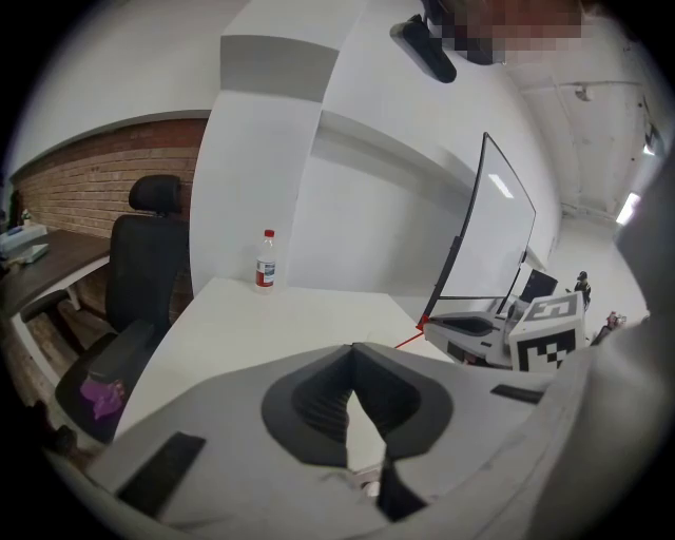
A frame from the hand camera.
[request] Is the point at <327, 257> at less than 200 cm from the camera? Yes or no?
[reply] Yes
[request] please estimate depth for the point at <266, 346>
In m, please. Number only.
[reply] 0.337
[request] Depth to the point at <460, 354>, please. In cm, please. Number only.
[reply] 14.8
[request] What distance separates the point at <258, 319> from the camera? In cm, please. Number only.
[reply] 41.1
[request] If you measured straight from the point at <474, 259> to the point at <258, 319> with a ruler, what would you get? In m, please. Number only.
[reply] 0.987
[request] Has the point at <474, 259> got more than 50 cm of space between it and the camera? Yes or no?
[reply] Yes
